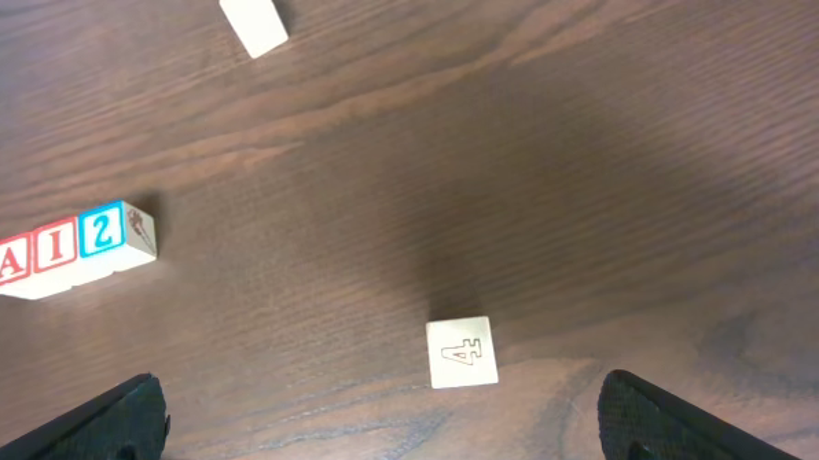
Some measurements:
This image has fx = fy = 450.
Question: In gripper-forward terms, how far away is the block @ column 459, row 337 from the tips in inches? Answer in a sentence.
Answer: Along where the gripper points, the separation between its tips and the block @ column 459, row 337 is 3.9 in.

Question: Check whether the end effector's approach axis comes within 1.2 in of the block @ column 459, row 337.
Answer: no

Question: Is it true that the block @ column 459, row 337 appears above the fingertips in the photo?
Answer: Yes.

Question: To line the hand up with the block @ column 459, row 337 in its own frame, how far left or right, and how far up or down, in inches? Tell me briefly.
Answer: It's 1.5 in right and 2.1 in down.

